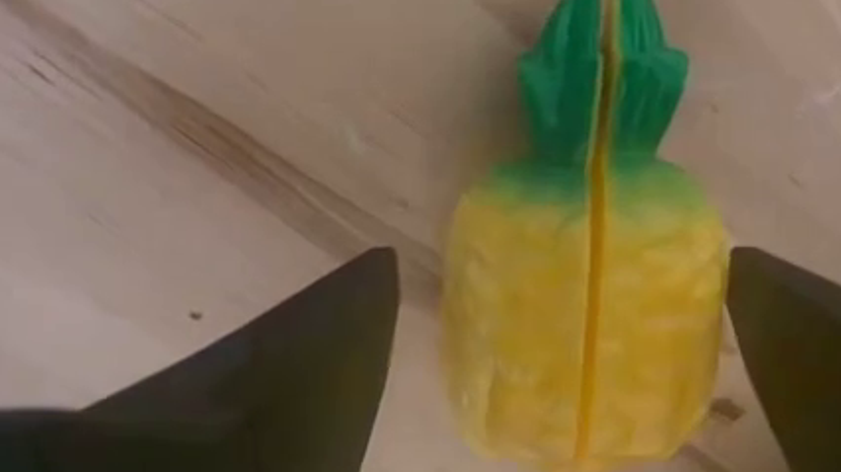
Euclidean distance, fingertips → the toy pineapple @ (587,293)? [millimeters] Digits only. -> 13
